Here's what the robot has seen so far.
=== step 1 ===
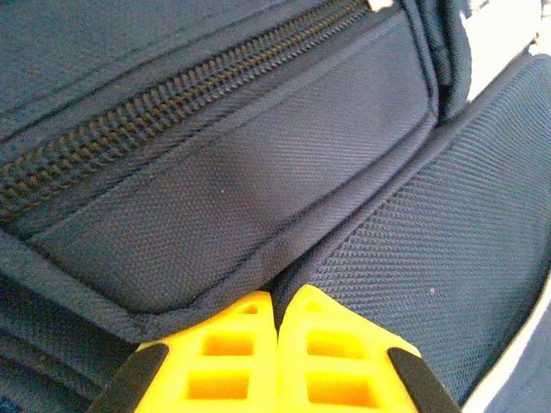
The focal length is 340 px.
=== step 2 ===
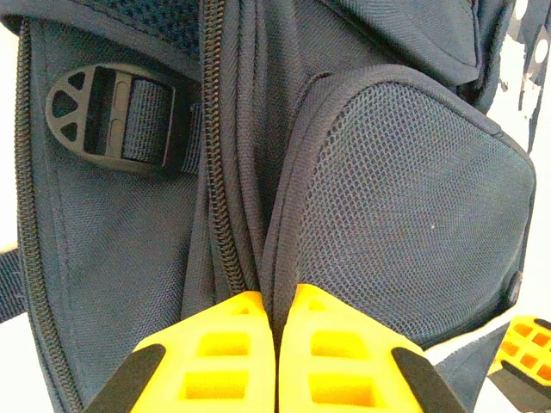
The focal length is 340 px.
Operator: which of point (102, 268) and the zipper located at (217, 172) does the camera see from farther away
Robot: The more distant is point (102, 268).
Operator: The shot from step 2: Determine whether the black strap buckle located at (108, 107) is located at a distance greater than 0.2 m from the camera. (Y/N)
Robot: N
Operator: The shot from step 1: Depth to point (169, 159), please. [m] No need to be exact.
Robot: 0.08 m or so.
